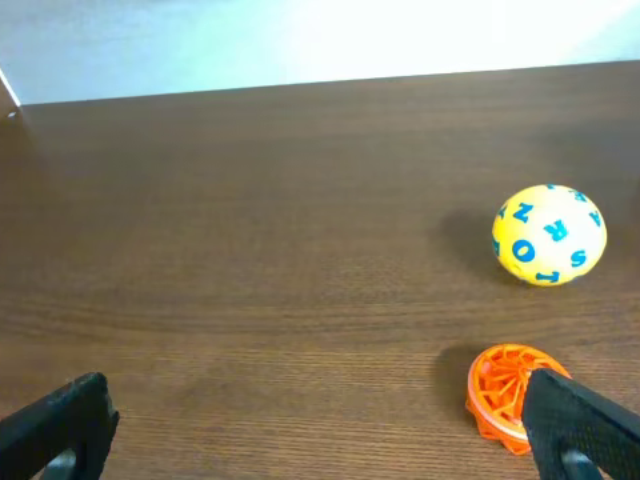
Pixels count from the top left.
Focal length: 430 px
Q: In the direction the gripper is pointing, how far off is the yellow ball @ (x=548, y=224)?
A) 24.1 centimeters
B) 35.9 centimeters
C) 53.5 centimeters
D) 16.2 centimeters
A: D
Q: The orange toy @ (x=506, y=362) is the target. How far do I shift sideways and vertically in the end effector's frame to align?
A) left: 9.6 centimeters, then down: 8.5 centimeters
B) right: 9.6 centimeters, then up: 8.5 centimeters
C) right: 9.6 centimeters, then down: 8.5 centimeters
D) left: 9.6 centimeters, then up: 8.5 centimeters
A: C
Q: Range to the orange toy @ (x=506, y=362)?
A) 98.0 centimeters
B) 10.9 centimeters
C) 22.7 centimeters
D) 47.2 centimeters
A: C
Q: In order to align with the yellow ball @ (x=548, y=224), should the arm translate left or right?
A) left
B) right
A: B
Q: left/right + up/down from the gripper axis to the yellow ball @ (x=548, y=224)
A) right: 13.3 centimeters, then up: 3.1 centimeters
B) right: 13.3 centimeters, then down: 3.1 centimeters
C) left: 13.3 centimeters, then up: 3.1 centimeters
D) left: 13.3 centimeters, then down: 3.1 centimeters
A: B
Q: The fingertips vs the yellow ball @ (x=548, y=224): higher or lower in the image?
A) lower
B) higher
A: A
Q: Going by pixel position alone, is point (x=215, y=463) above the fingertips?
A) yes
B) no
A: B
